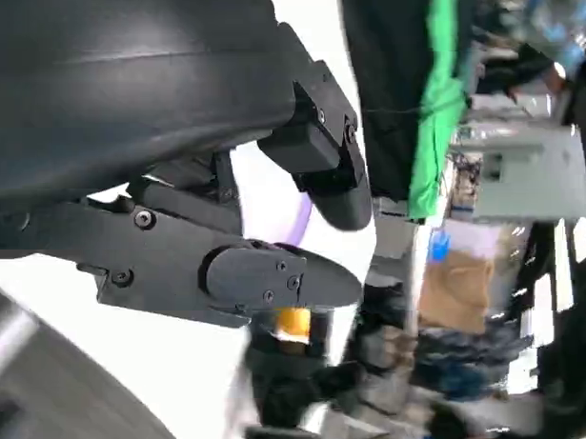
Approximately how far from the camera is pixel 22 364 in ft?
2.64

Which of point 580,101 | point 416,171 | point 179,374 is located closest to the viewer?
point 179,374

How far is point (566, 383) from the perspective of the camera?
133.62 inches

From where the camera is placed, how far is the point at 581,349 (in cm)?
331.4

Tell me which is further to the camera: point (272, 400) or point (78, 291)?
point (272, 400)

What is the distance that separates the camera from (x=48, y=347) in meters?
0.85

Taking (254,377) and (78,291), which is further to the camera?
(254,377)

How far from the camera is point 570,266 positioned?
12.146 ft

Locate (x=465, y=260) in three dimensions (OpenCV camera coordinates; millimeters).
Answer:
(669, 160, 1436)

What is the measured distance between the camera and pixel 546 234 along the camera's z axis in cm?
427.9

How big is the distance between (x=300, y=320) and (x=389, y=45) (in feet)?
2.00

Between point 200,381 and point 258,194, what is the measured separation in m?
0.18

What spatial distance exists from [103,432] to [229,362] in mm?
898

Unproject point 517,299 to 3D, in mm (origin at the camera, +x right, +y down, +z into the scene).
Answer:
(2812, 1007, 4593)

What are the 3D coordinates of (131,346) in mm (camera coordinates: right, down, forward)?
(-112, 89, 262)

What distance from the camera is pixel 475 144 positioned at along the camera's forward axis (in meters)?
1.34

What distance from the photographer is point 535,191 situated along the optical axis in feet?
3.79

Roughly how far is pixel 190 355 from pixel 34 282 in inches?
6.33

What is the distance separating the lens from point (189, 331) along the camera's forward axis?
1.039ft

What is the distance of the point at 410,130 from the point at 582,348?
3.66 meters

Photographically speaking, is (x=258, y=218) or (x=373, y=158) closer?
(x=258, y=218)

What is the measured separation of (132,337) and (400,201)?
0.85m

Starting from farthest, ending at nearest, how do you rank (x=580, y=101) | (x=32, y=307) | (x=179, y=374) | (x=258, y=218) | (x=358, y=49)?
(x=580, y=101) > (x=358, y=49) > (x=258, y=218) > (x=179, y=374) > (x=32, y=307)
